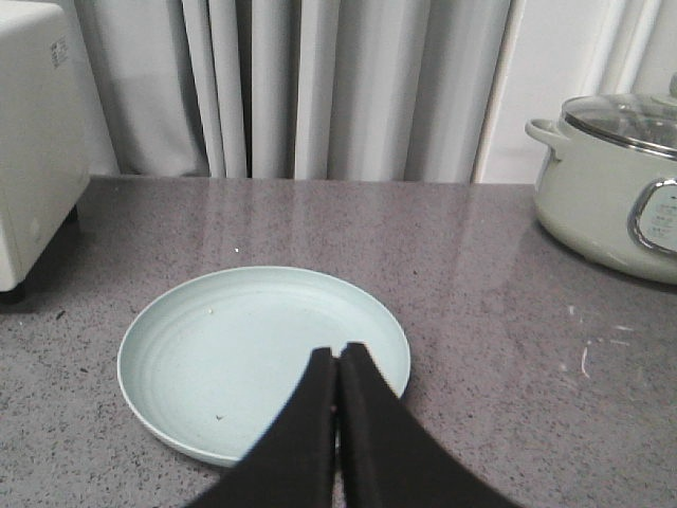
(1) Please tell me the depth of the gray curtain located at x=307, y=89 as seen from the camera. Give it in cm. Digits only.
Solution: 67.8
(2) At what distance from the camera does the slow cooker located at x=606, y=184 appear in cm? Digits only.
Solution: 51.7
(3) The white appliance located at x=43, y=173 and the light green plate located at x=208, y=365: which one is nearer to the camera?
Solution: light green plate
